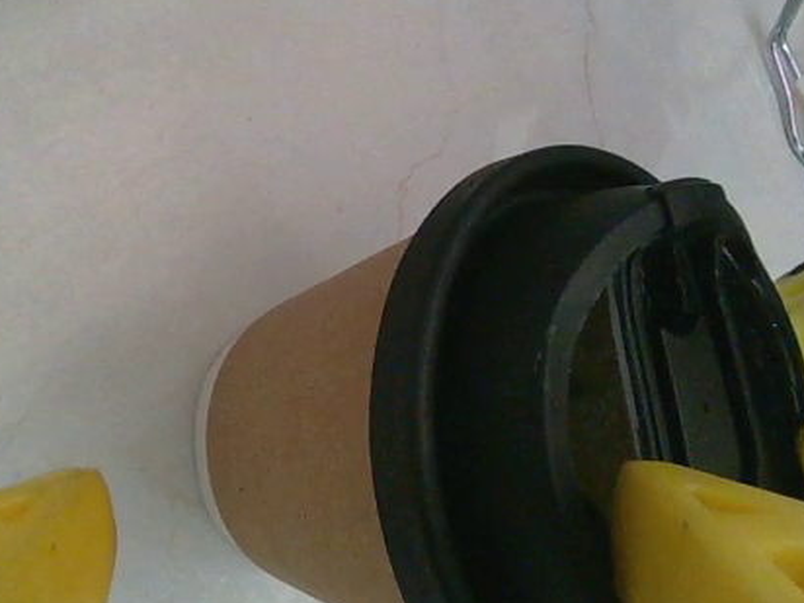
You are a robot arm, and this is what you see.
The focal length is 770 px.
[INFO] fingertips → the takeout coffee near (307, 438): 31 millimeters
